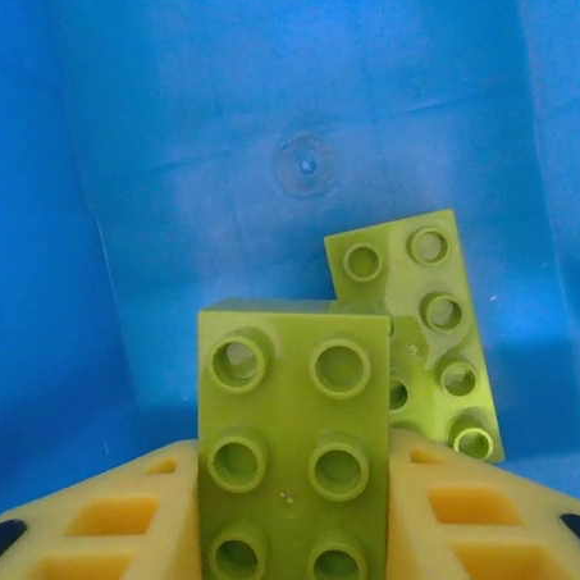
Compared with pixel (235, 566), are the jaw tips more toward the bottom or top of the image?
Top.
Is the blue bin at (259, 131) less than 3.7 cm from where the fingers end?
No.
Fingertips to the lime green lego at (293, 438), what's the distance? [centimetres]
1.7
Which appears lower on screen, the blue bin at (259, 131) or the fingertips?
The fingertips.
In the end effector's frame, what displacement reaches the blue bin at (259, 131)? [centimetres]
0.8 to the left, then 4.8 up, then 7.3 forward
